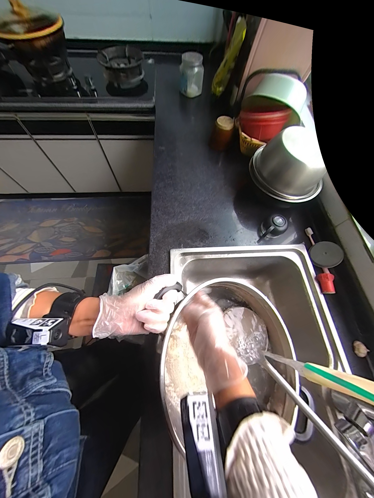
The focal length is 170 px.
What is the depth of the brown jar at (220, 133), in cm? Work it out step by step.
Opposite edges: (227, 116), (216, 150)
True size ≈ 15.2 cm
Apparent size = √((227 - 216)² + (150 - 116)²) = 36 px
Depth = focal length × true size / apparent size = 170 × 15.2 / 36 = 71.8 cm
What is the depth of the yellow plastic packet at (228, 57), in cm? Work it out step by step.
Opposite edges: (245, 19), (214, 95)
True size ≈ 37.1 cm
Apparent size = √((245 - 214)² + (95 - 19)²) = 82 px
Depth = focal length × true size / apparent size = 170 × 37.1 / 82 = 76.9 cm
